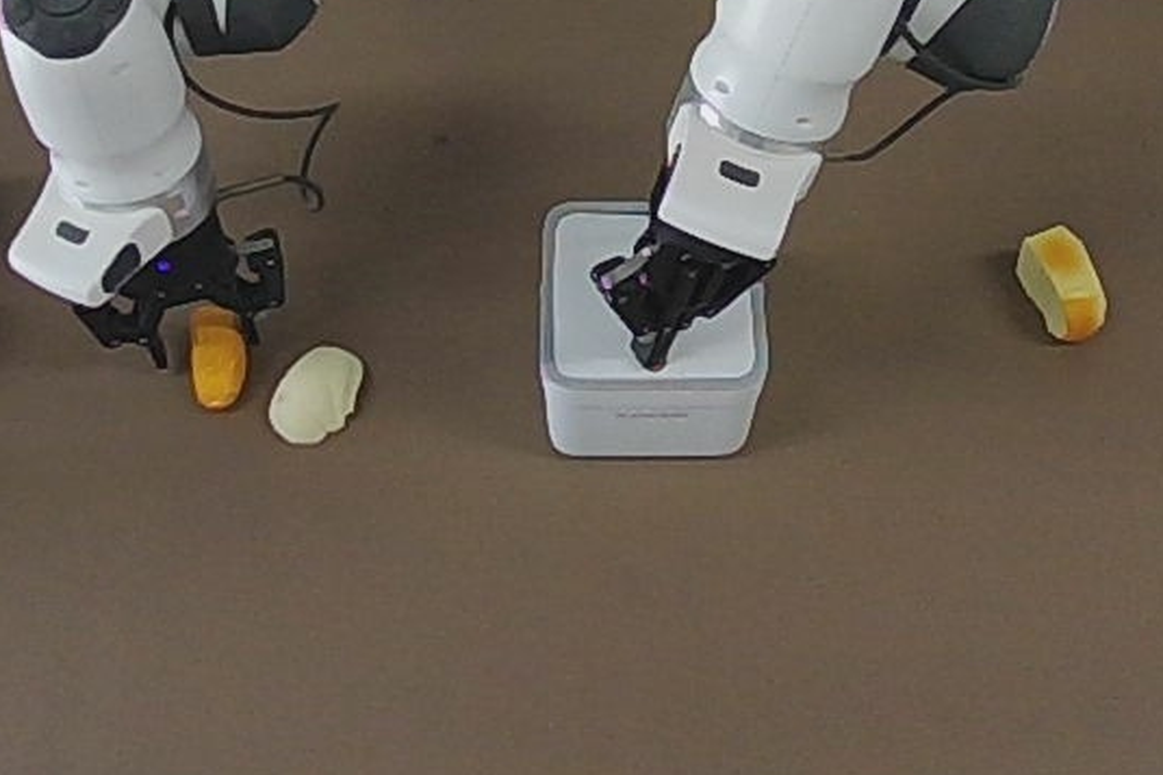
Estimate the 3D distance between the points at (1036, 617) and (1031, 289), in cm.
25.8
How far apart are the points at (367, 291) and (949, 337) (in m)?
0.449
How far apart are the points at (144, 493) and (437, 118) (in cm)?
39.1
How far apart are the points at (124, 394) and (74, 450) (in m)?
0.052
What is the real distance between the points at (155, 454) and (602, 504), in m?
0.320
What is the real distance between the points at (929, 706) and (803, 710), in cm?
8.1
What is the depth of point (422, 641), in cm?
87.3
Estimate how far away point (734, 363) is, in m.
0.864
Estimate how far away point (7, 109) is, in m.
1.131
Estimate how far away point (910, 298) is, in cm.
104.1
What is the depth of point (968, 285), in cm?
104.6
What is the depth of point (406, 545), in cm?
91.4
